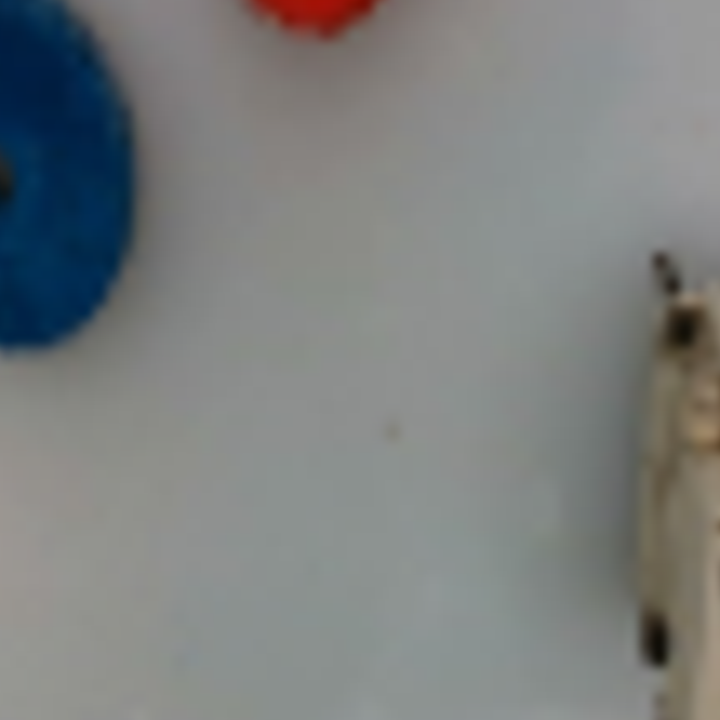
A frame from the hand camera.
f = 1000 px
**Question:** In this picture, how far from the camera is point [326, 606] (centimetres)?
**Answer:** 28.1 centimetres

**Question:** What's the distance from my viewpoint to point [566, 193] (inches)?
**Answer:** 9.6 inches

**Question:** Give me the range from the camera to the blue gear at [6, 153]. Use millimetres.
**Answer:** 245 millimetres

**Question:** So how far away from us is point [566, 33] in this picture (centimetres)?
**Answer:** 23.5 centimetres

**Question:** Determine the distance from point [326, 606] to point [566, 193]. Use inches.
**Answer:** 5.2 inches

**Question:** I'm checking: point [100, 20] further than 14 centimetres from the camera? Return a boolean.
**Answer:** true

